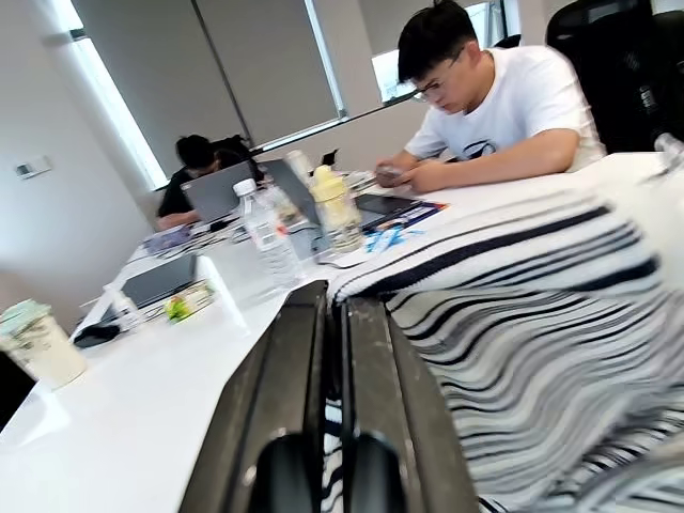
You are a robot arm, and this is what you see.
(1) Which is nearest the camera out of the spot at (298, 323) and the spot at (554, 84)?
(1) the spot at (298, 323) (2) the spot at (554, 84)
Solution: 1
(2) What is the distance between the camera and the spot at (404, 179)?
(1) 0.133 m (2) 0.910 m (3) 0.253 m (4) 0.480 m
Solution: 2
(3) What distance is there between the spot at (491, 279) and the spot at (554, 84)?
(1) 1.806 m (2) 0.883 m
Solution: 2
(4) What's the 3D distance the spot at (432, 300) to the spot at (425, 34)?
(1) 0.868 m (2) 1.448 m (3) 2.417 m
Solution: 1
